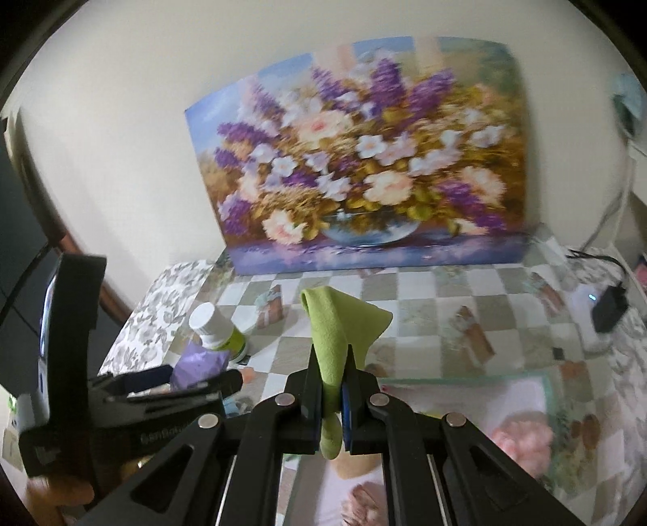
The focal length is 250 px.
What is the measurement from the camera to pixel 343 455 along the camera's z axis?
0.233 metres

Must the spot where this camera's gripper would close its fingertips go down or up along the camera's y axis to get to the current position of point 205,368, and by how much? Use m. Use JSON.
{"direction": "down", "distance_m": 0.030}

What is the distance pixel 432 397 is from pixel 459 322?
0.395 ft

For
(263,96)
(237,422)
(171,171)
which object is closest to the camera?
(237,422)

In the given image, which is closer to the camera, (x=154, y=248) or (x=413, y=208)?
(x=413, y=208)

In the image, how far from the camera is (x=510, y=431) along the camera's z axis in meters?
0.173

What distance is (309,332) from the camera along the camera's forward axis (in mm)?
391

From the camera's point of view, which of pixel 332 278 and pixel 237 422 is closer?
pixel 237 422

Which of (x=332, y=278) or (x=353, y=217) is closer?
(x=353, y=217)

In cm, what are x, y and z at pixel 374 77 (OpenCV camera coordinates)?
(6.9, -30.8, 26.8)

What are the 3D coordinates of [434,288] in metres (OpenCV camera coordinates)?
(0.175, 0.005, 0.382)

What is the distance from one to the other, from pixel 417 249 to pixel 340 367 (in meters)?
0.362

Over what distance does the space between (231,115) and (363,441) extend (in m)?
0.486

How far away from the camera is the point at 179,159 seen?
480 millimetres

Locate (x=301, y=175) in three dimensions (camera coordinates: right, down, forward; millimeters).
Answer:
(-44, -186, 390)

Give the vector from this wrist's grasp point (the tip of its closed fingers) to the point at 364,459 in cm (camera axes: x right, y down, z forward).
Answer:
(4.0, 15.6, 9.6)

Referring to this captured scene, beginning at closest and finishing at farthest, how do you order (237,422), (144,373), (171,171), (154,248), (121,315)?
(237,422) < (144,373) < (171,171) < (154,248) < (121,315)

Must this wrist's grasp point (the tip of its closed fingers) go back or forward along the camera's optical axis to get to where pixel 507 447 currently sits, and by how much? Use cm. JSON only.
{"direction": "forward", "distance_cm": 2.6}

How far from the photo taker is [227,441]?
61mm

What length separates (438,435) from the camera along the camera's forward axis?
0.205 feet

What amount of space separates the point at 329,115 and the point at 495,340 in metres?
0.413

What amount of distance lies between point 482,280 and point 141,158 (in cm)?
86.6

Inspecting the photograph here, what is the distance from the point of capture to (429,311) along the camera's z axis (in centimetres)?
35.4

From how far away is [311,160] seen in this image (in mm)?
371

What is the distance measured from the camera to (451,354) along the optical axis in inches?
11.71

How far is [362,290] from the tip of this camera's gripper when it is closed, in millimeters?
301

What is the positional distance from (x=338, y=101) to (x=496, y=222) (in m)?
0.323
